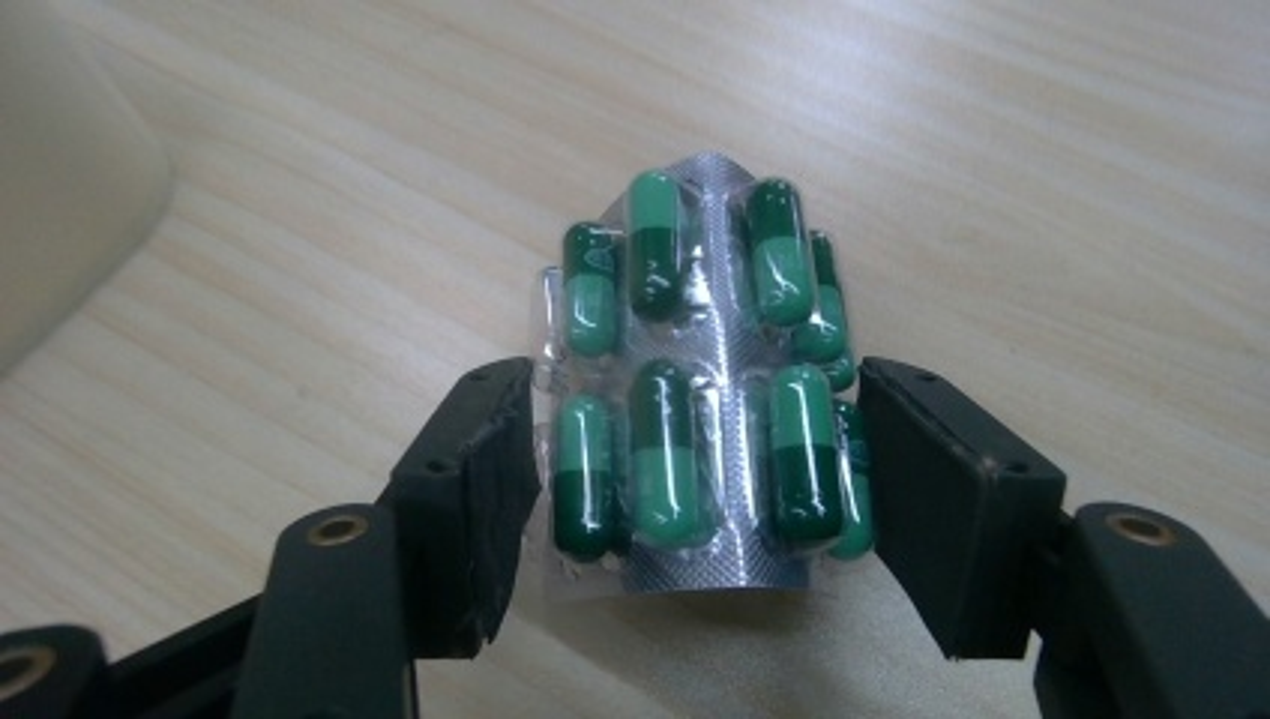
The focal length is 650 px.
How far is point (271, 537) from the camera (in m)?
0.113
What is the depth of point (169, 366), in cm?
12.6
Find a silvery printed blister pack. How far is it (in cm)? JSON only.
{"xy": [702, 459], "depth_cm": 8.2}
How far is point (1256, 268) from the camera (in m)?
0.144
